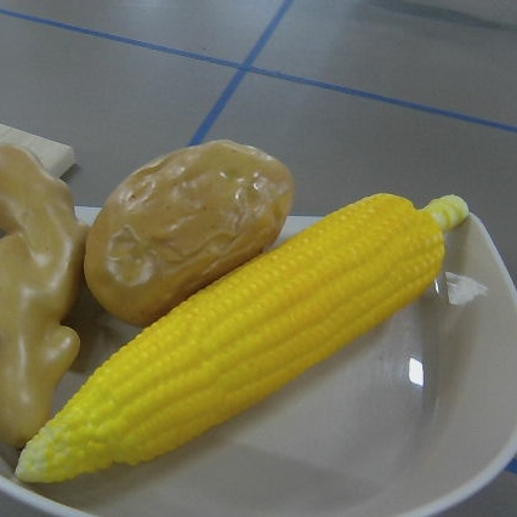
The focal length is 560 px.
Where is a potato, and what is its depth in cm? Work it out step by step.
Location: (204, 206)
Endpoints: (146, 163), (219, 277)
Size in the image = sqrt((219 - 146)^2 + (277 - 163)^2) = 135 px
Actual size: about 5.7 cm
Depth = focal length * actual size / size in the image = 560 * 5.7 / 135 = 23.6 cm
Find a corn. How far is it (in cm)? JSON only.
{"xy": [234, 342], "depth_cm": 18.7}
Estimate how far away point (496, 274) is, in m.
0.22
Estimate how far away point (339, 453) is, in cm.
21.2
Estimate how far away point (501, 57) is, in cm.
71.1
